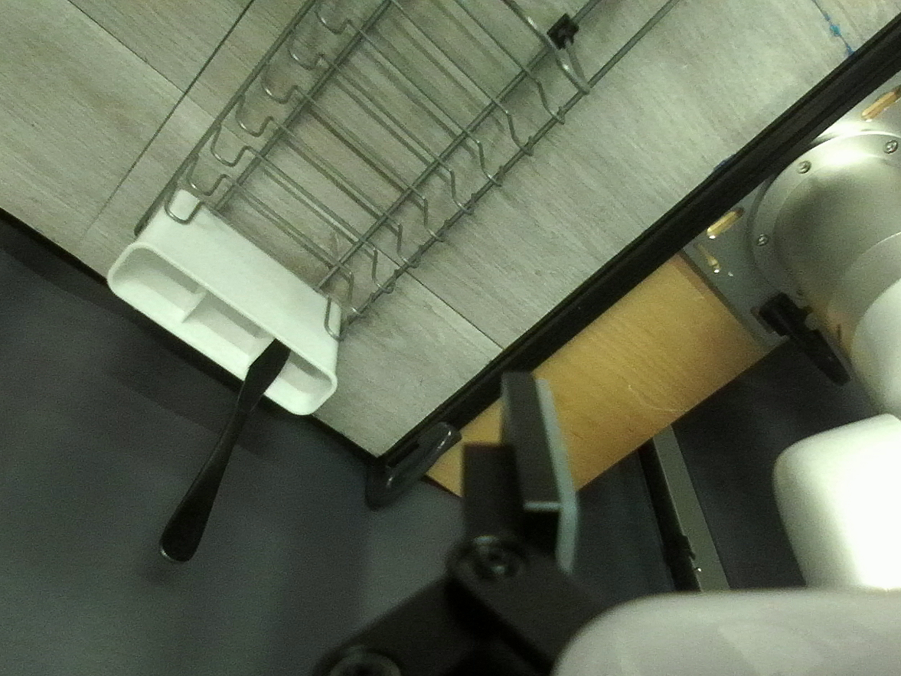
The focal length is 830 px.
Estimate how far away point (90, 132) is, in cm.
55.3
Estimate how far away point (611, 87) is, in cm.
53.3
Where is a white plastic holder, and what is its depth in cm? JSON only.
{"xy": [257, 292], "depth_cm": 54.9}
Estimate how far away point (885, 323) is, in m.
0.444
